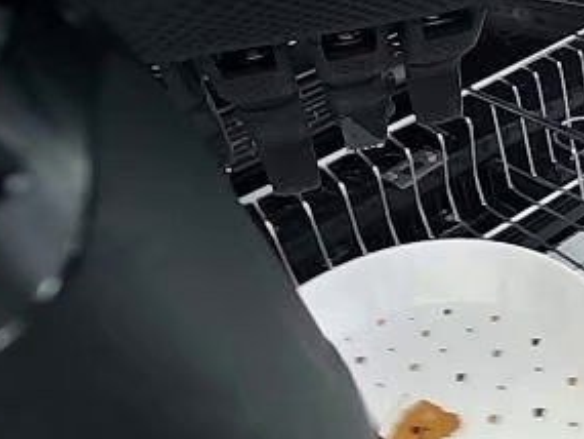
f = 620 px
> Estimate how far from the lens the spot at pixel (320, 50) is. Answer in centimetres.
It's roughly 13.8 cm from the lens.
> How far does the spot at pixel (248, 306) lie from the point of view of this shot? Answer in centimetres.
Its depth is about 6.8 cm.
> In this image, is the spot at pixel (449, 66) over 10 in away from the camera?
no
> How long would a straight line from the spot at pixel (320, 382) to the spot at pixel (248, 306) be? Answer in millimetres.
~14 mm
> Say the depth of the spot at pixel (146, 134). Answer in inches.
It's 2.5 in away.
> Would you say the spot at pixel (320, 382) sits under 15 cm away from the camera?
yes
